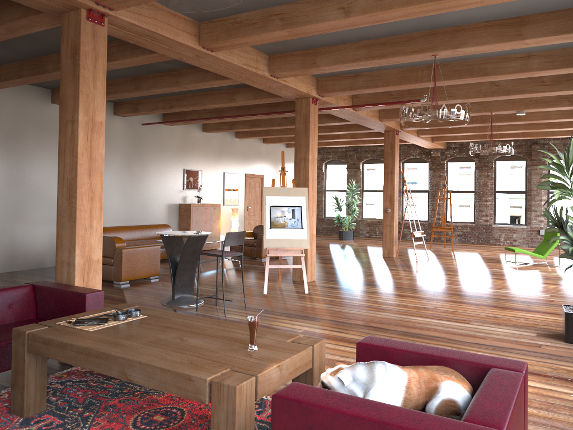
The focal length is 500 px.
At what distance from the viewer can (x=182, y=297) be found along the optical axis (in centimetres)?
642

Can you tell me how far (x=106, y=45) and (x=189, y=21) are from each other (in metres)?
1.16

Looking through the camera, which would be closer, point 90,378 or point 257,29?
point 90,378

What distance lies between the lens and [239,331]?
10.3 ft

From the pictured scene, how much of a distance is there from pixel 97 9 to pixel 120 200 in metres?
6.95

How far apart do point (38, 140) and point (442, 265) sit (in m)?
8.53

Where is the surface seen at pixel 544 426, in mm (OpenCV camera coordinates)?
(1608, 1464, 3093)

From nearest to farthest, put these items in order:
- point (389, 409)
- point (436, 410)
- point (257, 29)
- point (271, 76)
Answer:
point (389, 409)
point (436, 410)
point (257, 29)
point (271, 76)

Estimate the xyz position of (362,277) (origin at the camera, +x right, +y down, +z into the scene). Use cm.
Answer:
(136, 153, 889)

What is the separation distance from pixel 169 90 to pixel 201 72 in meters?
0.87

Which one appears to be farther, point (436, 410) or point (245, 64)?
point (245, 64)

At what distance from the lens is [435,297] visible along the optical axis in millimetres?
7208

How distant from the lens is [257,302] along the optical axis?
6.64 metres

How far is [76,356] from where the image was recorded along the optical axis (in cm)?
279

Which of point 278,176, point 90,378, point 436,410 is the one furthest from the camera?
point 278,176

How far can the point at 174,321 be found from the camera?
3.36 m

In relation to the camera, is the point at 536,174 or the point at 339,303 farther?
the point at 536,174

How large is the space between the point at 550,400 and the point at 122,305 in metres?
3.19

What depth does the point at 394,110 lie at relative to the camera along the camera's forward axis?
10543 mm

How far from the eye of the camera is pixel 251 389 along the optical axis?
2.32 m

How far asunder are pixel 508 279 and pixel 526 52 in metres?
4.28

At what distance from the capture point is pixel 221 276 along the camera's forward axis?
28.5 feet

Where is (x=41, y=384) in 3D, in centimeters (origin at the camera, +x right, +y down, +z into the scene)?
(-155, 122, 313)
